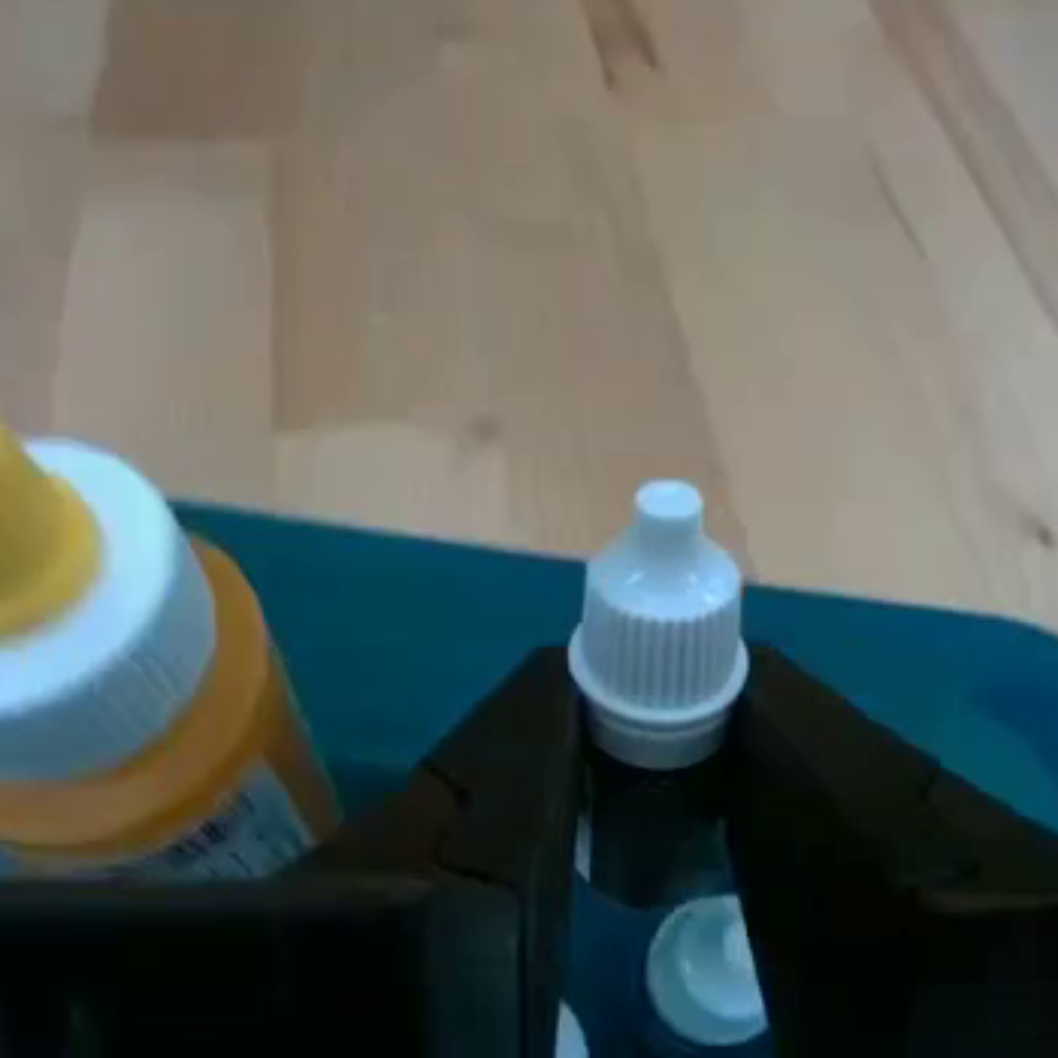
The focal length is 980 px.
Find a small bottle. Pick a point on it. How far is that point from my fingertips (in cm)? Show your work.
Where the fingertips would meet: pixel (653, 696), depth: about 11.0 cm
Small bottle: pixel (663, 624), depth: about 8.3 cm
Forward = object depth - fingertip depth = 8.3 - 11.0 = -2.7 cm
Right of the fingertips: about -0.2 cm
Down from the fingertips: about -1.1 cm
Distance = sqrt(forward^2 + right^2 + down^2) = sqrt((-2.7)^2 + (-0.2)^2 + (-1.1)^2) = 2.9 cm
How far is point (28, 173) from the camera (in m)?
0.251
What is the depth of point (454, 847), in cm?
6.2
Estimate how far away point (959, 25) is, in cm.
32.0
